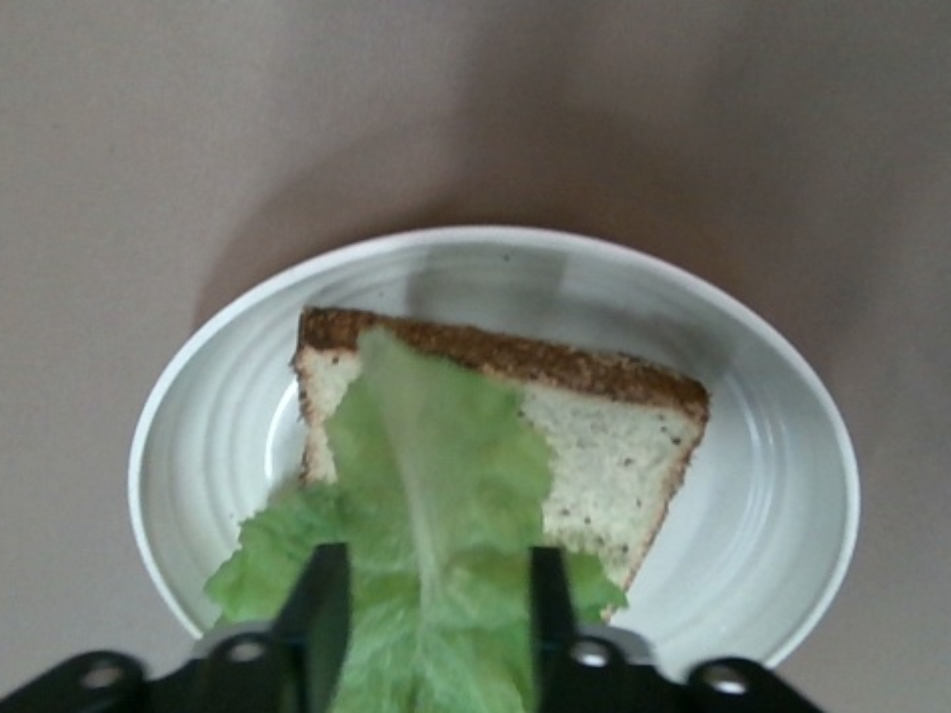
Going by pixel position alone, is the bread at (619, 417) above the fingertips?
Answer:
Yes.
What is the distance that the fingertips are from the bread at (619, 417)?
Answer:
About 65 mm from the bread at (619, 417).
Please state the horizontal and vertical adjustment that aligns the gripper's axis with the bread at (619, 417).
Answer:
To center the bread at (619, 417) on the tool axis, the gripper moves 44 mm right and 28 mm up.
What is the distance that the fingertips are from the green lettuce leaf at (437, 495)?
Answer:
About 22 mm from the green lettuce leaf at (437, 495).
